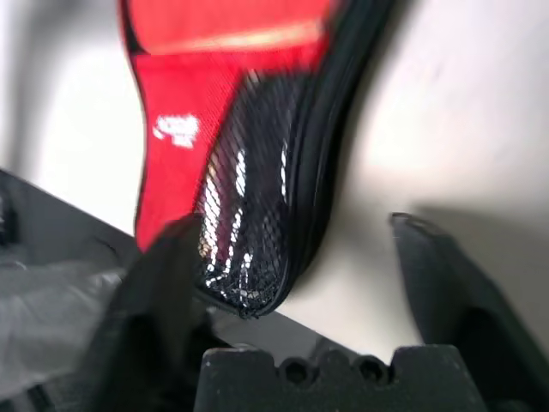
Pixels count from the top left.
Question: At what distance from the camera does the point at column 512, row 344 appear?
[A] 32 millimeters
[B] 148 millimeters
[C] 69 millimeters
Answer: C

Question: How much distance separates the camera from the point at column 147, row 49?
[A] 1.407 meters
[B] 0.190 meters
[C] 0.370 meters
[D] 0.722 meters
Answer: B

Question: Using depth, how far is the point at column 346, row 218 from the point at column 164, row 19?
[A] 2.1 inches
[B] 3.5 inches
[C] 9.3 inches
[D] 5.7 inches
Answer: D

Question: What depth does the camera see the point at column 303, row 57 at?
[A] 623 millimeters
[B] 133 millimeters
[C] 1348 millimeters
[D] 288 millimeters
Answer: B

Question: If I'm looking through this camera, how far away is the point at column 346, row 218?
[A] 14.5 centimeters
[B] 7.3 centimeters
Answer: A

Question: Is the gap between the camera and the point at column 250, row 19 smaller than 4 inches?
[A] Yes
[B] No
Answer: B

